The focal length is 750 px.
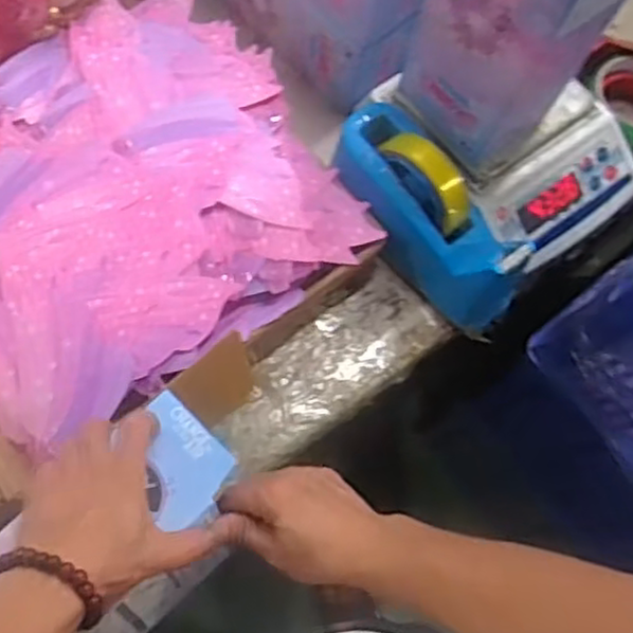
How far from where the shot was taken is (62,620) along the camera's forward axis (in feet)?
1.385

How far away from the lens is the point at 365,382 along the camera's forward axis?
683 mm

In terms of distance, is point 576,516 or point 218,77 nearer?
point 218,77

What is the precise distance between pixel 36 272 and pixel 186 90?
8.68 inches

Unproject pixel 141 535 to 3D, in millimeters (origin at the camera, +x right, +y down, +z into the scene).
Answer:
(-111, 134, 473)

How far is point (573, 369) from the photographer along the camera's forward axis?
2.764 ft

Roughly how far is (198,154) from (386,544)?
355mm

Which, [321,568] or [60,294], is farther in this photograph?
[60,294]

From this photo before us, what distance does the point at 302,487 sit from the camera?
21.23 inches

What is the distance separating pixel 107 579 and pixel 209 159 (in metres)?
0.358

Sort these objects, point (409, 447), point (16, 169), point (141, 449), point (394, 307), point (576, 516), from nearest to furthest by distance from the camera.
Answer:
1. point (141, 449)
2. point (16, 169)
3. point (394, 307)
4. point (576, 516)
5. point (409, 447)

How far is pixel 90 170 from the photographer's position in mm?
634

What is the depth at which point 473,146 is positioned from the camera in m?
0.670

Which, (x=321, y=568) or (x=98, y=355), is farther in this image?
(x=98, y=355)

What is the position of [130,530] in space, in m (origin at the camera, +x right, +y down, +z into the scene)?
(-0.117, 0.130, 0.468)

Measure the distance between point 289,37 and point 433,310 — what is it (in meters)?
0.319

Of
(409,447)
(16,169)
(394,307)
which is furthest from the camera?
(409,447)

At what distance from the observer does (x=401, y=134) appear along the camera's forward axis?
0.644 meters

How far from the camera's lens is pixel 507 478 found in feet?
4.046

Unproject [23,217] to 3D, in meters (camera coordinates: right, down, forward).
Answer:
(-0.259, -0.087, 0.626)

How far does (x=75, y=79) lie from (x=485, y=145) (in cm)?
38.1

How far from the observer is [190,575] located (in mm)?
575

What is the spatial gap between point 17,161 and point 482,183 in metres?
0.425
